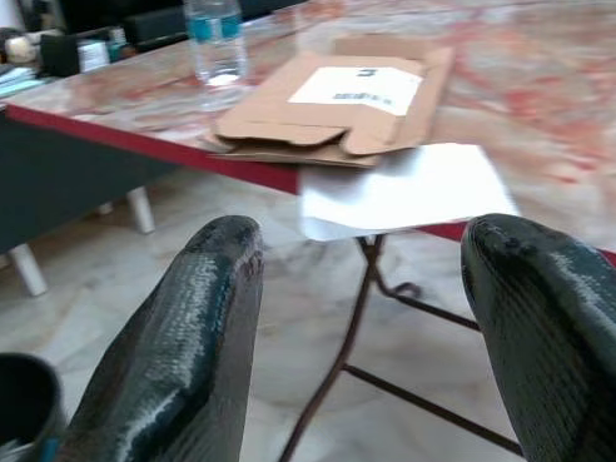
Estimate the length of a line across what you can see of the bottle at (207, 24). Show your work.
Real span ≈ 5.5 cm
Edge pixels: (187, 27), (240, 21)
Span in pixels = √((240 − 187)² + (27 − 21)²) = 53 px
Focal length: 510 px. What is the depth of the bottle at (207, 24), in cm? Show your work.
Distance from the camera = focal length × real span / span in pixels = 510 × 5.5 / 53 = 52.9 cm
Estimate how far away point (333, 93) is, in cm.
43.4
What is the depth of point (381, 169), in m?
0.335
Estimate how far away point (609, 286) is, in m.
0.064
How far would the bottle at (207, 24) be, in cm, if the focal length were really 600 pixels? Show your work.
Distance from the camera = focal length × real span / span in pixels = 600 × 5.5 / 53 = 62.3 cm
